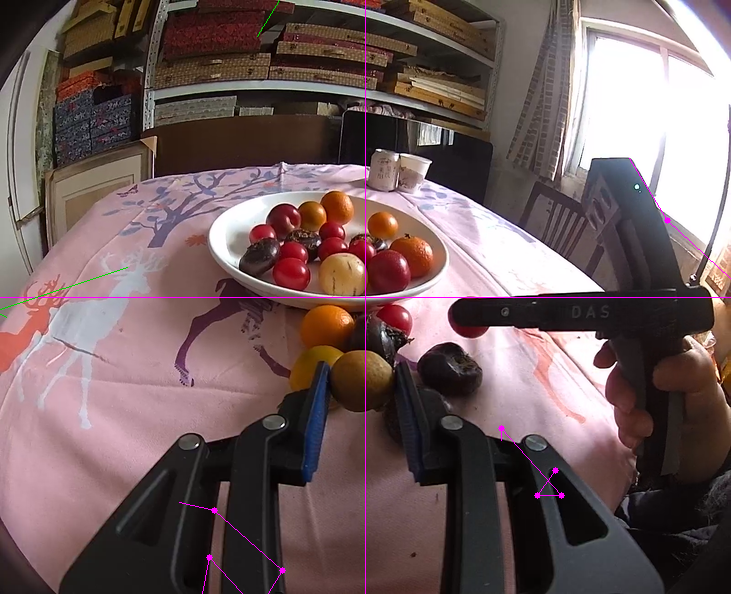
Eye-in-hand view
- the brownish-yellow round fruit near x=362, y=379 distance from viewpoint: 4.3 inches
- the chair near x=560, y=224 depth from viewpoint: 31.6 inches
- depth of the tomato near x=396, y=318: 8.1 inches
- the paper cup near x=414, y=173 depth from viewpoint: 22.7 inches
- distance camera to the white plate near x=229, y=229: 11.1 inches
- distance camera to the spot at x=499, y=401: 6.9 inches
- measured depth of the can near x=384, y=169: 22.2 inches
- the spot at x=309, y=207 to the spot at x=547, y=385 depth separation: 5.2 inches
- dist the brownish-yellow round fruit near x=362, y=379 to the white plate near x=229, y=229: 9.9 inches
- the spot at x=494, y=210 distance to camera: 61.8 inches
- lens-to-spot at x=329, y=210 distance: 13.3 inches
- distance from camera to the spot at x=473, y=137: 53.1 inches
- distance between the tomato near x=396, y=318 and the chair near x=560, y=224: 37.8 inches
